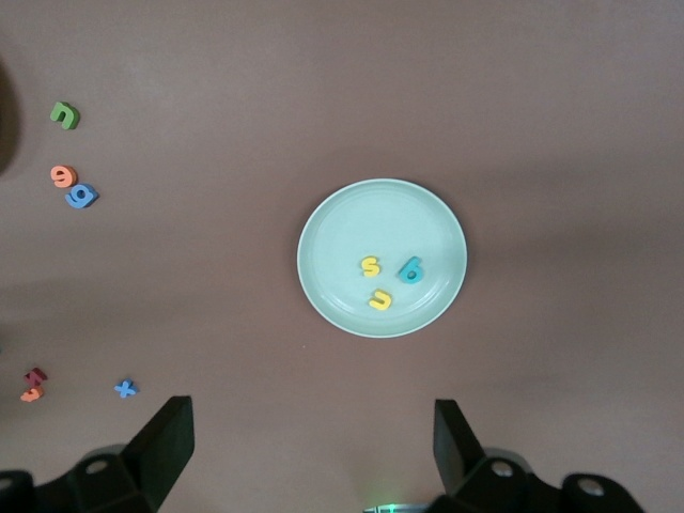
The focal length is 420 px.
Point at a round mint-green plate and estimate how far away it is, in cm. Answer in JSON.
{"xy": [392, 221], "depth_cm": 48.7}
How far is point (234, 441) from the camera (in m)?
0.622
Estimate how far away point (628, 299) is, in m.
0.510
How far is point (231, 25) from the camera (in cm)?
43.0
